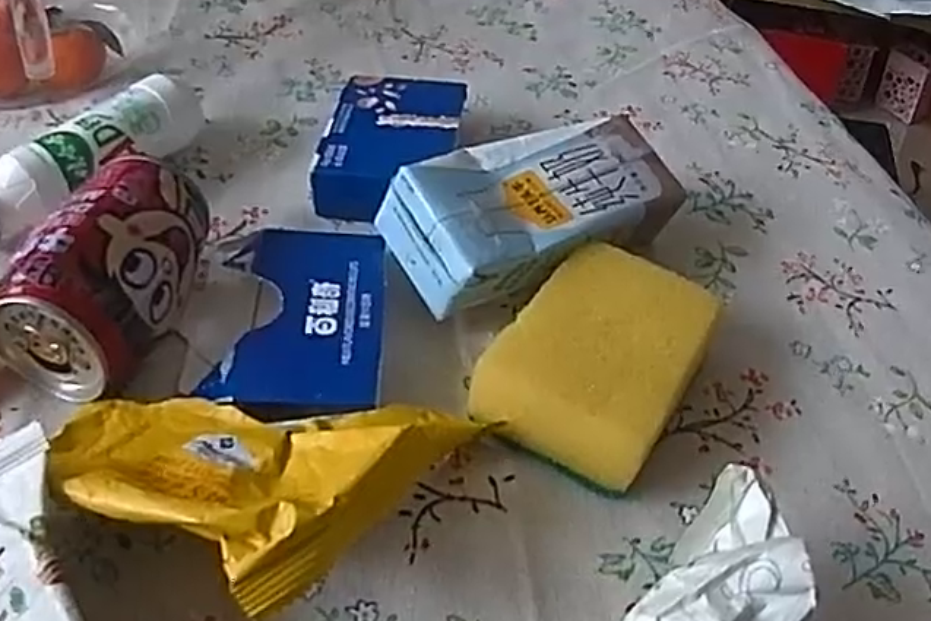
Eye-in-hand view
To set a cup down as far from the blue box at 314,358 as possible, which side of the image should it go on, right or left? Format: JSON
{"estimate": "right"}

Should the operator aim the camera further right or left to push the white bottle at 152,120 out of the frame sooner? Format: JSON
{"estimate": "right"}

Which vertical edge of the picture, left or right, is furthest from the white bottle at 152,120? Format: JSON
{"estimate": "right"}

